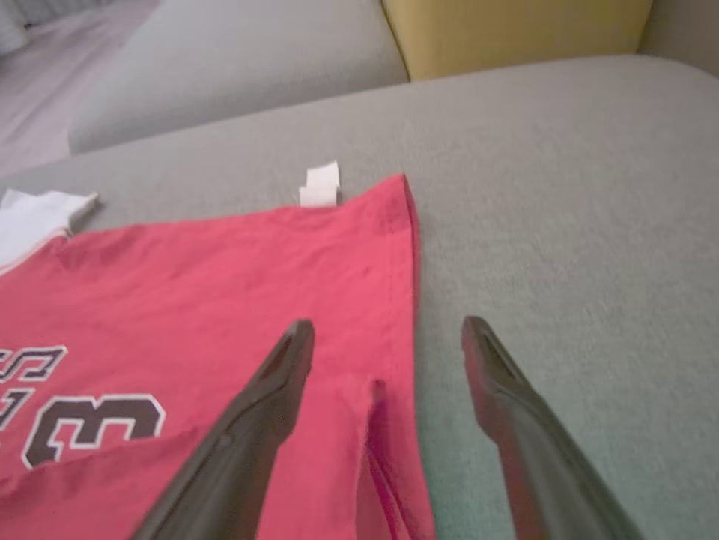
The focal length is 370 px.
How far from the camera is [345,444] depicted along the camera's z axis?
6.31 inches

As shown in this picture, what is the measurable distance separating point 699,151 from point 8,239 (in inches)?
22.02

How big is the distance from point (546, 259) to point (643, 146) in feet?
0.472

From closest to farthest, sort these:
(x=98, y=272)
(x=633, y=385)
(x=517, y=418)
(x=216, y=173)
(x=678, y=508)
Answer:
1. (x=517, y=418)
2. (x=678, y=508)
3. (x=633, y=385)
4. (x=98, y=272)
5. (x=216, y=173)

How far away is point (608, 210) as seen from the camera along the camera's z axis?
0.230 metres

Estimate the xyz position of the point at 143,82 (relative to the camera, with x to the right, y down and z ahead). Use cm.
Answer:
(-33.5, -29.1, 60.6)

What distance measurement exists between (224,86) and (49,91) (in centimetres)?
195.1

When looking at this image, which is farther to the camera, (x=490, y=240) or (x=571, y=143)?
(x=571, y=143)

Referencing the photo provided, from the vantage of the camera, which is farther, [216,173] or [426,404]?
[216,173]

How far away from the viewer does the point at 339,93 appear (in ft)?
1.865

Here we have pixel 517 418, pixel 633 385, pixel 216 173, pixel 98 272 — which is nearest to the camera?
pixel 517 418

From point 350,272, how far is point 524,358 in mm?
108

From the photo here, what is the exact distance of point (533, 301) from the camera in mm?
197

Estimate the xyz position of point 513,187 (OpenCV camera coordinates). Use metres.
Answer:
(0.107, -0.058, 0.255)

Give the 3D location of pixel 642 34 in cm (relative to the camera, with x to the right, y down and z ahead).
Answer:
(38.0, -31.7, 48.2)

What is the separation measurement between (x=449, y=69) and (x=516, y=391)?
0.534m

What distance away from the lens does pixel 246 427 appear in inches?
2.80

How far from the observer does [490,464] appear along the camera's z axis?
0.515 feet

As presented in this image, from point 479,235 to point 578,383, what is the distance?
104mm

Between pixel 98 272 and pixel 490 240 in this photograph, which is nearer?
pixel 490 240

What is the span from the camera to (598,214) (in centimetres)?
22.8

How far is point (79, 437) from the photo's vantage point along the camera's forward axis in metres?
0.198

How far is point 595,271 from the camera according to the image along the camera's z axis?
20.3cm
